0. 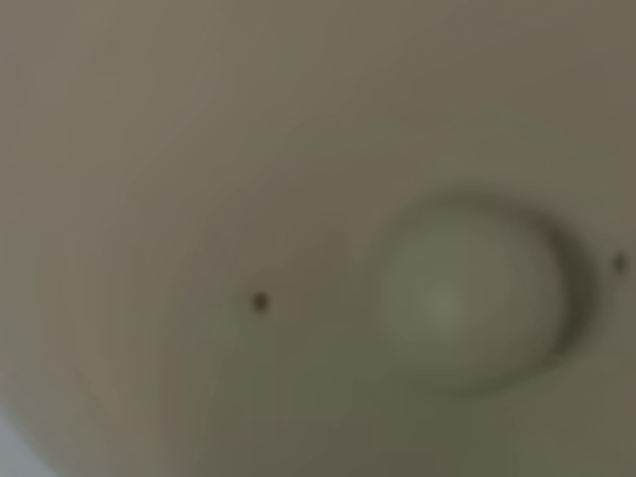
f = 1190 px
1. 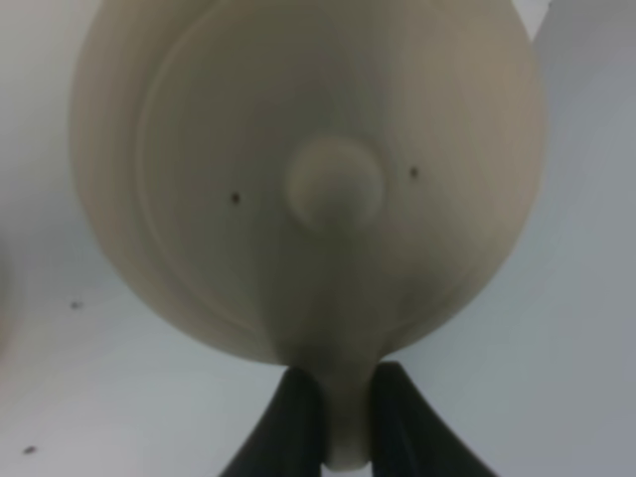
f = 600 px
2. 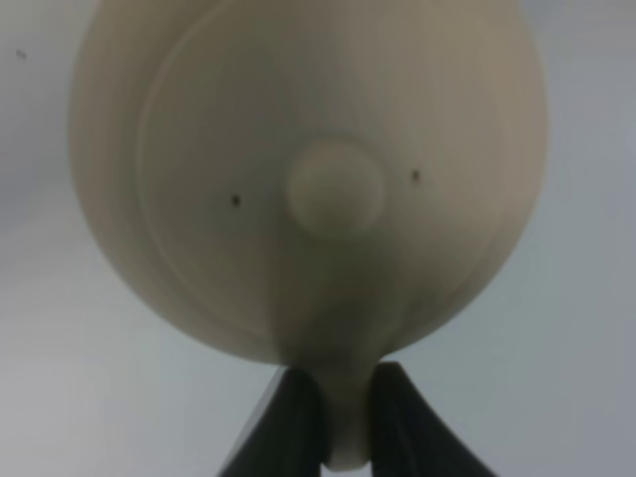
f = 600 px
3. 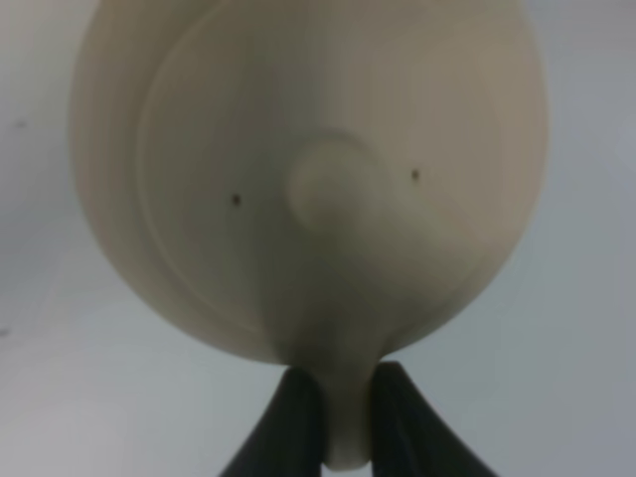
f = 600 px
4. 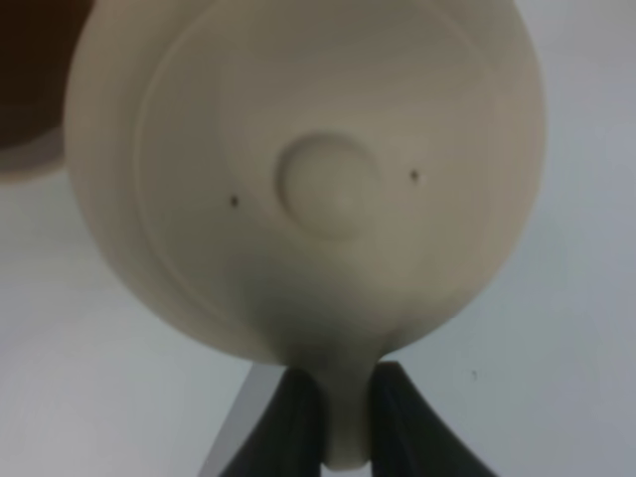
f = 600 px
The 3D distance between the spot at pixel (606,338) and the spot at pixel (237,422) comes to 24 cm.
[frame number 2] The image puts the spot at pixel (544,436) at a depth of 32 cm.
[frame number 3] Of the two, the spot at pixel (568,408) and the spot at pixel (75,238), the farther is the spot at pixel (568,408).
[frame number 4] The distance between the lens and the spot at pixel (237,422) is 42 cm.
